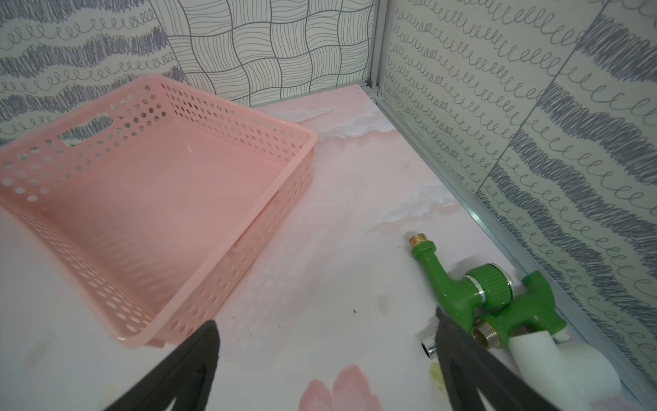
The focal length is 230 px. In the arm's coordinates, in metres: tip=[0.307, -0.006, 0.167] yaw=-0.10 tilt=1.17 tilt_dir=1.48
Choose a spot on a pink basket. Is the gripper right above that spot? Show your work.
Pink basket: at (156, 207)
Where the gripper would land: (330, 379)
Error right in the image ~ -0.249 m
Error up in the image ~ 0.184 m
Image right, in the arm's axes = (cos(yaw), sin(yaw)) = (cos(-0.10), sin(-0.10)) = (0.995, -0.100)
Image up, in the arm's axes = (-sin(yaw), cos(yaw)) = (0.100, 0.995)
Move = error right * image right + error up * image up = -0.249 * (0.995, -0.100) + 0.184 * (0.100, 0.995) = (-0.229, 0.208) m
New position = tip + move = (0.307, -0.006) + (-0.229, 0.208) = (0.078, 0.202) m
Length of the move = sqrt((-0.229)**2 + 0.208**2) = 0.309 m
Lined up (within 0.02 m)? 0.309 >= 0.02, so no
